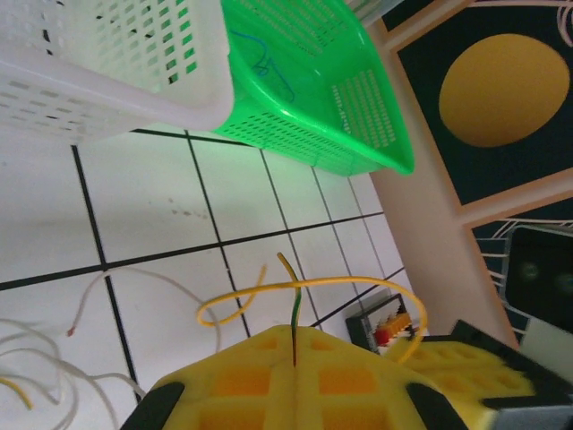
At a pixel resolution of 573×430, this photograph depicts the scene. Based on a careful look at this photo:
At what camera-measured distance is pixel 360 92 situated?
0.562m

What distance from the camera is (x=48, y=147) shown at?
21.7 cm

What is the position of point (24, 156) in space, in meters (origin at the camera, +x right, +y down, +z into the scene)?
(-0.152, -0.035, 0.204)

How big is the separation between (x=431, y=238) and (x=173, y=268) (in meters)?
0.518

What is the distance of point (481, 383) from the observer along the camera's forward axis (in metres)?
0.129

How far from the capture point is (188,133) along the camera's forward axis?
31.5 cm

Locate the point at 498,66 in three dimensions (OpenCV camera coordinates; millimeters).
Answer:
(346, -243, 568)

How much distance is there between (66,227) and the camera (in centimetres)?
20.9

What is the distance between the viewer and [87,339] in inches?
7.76

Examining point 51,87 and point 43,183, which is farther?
point 43,183

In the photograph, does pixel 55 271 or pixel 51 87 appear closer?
pixel 51 87

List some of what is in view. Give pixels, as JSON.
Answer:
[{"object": "yellow wire", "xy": [313, 284]}]

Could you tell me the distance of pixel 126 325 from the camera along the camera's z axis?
0.217 meters

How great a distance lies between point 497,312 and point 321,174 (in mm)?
391

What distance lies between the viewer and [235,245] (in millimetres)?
313

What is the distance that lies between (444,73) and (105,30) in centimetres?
55.9

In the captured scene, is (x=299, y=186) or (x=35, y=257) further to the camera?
(x=299, y=186)

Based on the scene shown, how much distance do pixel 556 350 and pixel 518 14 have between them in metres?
0.596
